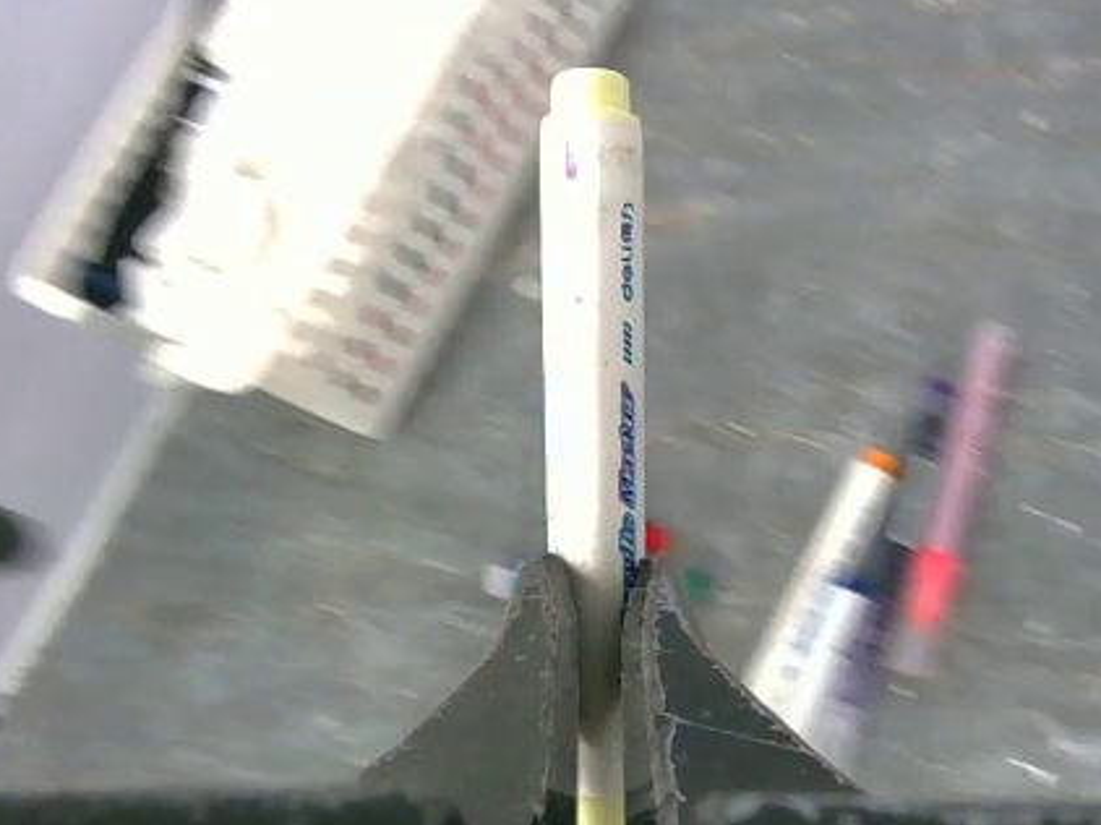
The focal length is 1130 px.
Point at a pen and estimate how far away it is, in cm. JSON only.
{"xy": [937, 565], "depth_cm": 35.1}
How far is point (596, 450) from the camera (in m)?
0.135
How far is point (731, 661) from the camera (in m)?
0.379
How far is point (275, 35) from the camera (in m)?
0.491
